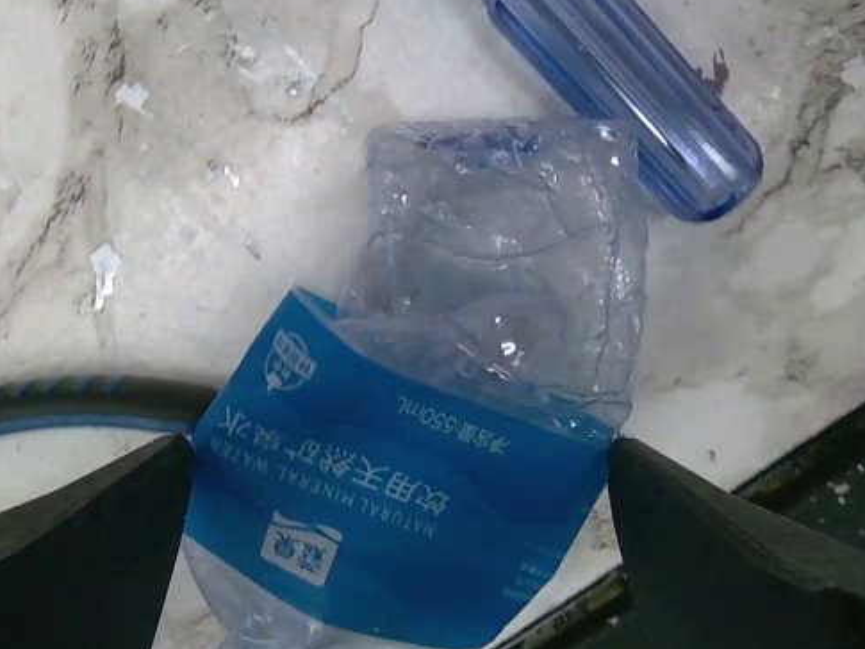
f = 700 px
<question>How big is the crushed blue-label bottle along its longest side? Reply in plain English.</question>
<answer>The actual length of the crushed blue-label bottle is close to 7.9 cm.</answer>
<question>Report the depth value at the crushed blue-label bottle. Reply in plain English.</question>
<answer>The crushed blue-label bottle sits 13.9 cm from the camera.</answer>
